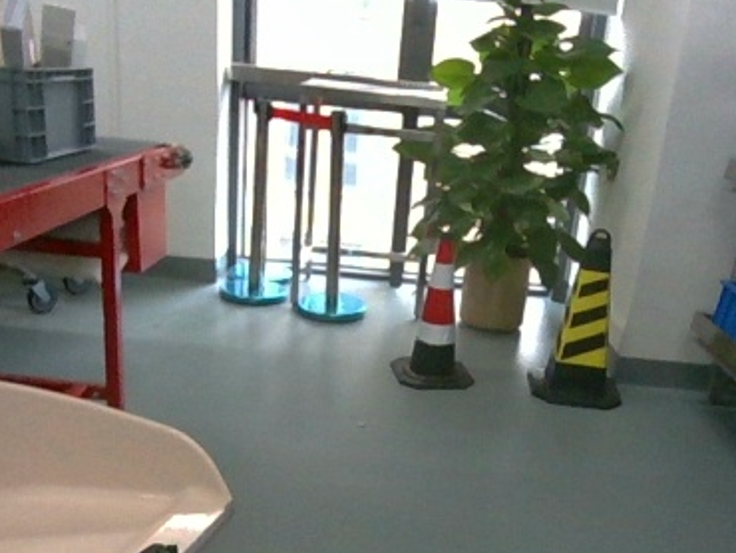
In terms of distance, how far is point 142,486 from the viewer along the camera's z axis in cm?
34.8

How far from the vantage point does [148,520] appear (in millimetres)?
333

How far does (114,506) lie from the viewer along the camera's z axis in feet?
1.12

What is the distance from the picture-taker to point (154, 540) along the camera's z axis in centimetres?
31.6
